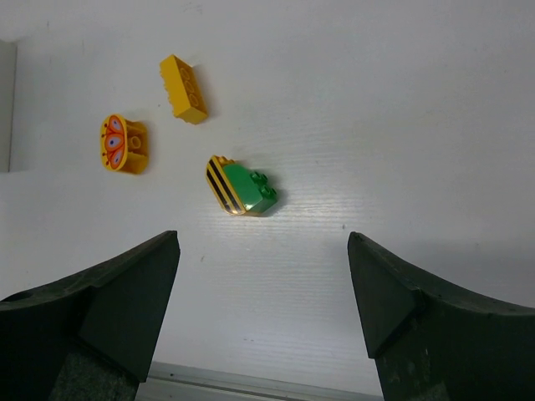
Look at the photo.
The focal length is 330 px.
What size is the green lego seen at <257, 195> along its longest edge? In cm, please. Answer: 4.6 cm
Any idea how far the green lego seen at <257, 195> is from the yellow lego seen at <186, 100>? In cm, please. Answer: 12.0 cm
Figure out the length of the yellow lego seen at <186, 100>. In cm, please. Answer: 7.0 cm
